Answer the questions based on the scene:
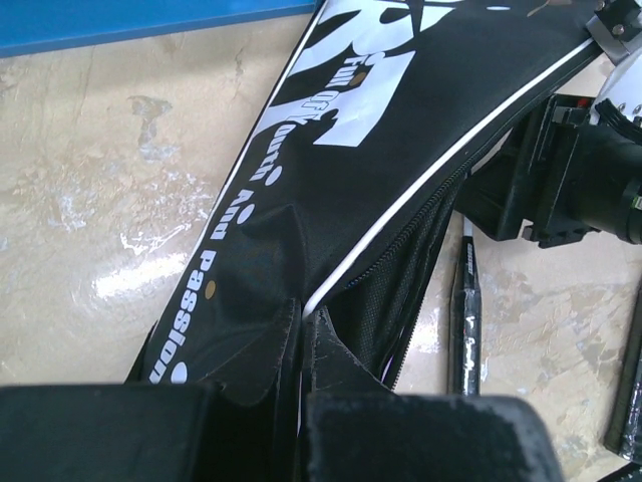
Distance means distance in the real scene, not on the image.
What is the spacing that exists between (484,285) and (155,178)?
0.303m

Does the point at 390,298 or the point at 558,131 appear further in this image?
the point at 558,131

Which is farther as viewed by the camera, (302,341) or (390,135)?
(390,135)

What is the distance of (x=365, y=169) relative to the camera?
6.23 inches

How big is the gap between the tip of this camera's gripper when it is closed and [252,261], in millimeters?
34

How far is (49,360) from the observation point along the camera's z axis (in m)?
0.294

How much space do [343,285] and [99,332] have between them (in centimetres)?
25.7

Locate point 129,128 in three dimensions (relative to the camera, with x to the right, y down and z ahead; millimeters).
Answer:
(-162, -95, 318)

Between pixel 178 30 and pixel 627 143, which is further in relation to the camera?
pixel 178 30

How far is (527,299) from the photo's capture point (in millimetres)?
368

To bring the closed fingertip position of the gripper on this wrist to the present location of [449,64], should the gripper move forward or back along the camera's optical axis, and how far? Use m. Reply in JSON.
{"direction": "forward", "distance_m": 0.029}

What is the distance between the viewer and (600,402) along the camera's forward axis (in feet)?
1.226

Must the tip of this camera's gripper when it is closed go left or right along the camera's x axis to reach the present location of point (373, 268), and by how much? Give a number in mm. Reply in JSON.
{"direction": "right", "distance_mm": 24}

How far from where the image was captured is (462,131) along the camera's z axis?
0.488 ft

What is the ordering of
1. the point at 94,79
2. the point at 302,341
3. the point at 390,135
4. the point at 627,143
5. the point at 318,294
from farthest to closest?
the point at 94,79
the point at 627,143
the point at 390,135
the point at 318,294
the point at 302,341

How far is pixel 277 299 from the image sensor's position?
5.73 inches

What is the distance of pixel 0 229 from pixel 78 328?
3.78 inches

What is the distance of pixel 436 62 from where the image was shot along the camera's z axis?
18.2 centimetres

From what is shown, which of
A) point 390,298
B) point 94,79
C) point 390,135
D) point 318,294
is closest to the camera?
point 318,294

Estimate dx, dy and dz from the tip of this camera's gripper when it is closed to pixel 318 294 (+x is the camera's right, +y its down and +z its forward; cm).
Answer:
(0.5, -0.8, -1.8)

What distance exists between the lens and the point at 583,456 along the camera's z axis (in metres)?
0.366

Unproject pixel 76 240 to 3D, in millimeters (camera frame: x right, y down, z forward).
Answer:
(-197, -3, 305)

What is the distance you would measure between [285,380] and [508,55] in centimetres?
17.0

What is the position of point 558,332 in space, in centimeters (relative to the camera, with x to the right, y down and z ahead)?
(22.1, 8.5, 37.2)

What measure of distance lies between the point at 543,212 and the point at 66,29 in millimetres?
382

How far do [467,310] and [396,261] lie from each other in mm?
173

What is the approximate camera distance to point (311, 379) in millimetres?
78
